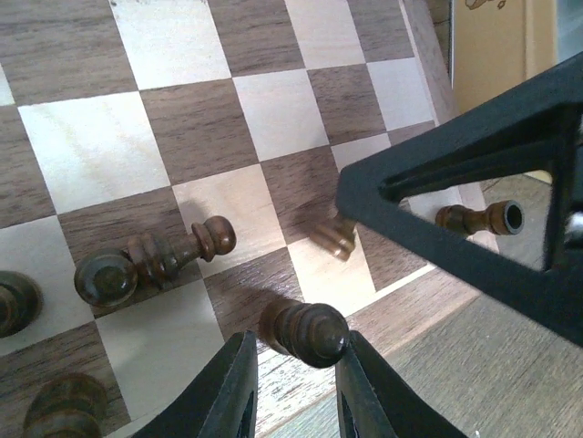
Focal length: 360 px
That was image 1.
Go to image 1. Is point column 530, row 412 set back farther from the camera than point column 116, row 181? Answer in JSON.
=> {"estimate": true}
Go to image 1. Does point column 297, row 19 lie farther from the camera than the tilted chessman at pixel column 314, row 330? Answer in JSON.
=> {"estimate": true}
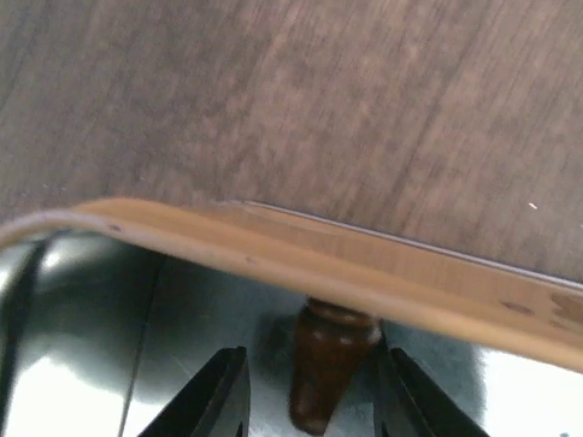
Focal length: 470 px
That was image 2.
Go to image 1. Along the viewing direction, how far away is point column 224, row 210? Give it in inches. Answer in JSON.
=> {"estimate_in": 4.5}
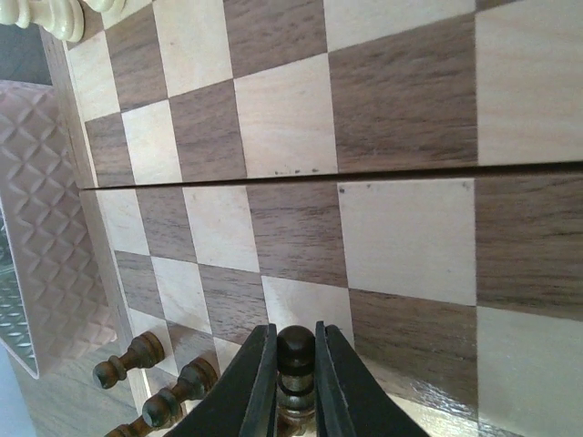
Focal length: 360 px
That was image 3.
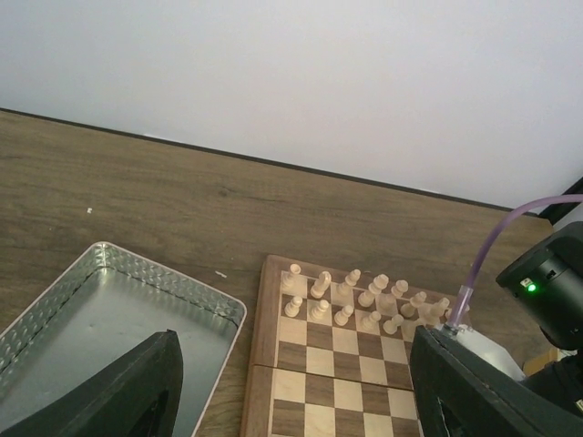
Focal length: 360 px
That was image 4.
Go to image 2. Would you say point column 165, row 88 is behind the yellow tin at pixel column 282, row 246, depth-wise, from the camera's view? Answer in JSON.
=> {"estimate": true}
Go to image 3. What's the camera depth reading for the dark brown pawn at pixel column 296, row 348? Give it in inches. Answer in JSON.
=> {"estimate_in": 3.5}
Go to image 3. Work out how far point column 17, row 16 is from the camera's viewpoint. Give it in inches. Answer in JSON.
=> {"estimate_in": 4.9}
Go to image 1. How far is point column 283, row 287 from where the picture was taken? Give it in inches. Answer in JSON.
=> {"estimate_in": 4.8}
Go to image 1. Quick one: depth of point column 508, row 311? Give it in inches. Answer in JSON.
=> {"estimate_in": 8.5}
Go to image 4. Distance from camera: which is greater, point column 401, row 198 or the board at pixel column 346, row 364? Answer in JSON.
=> {"estimate": "point column 401, row 198"}
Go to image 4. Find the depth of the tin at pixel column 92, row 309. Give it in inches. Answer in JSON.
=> {"estimate_in": 14.3}
